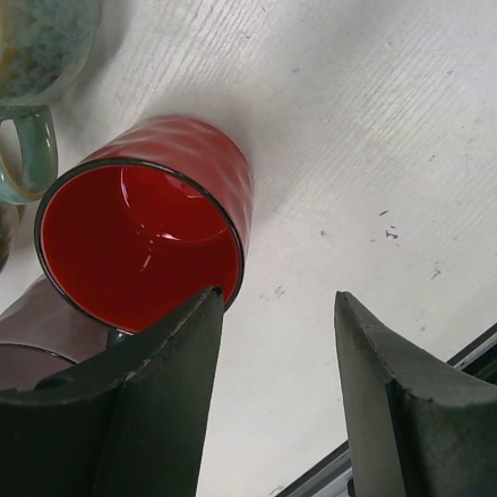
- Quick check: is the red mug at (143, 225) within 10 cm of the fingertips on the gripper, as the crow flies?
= no
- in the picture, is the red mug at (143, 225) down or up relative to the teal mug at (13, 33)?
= down
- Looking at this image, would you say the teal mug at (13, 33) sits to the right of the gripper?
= no
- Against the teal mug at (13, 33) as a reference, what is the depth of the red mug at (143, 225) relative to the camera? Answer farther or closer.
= farther
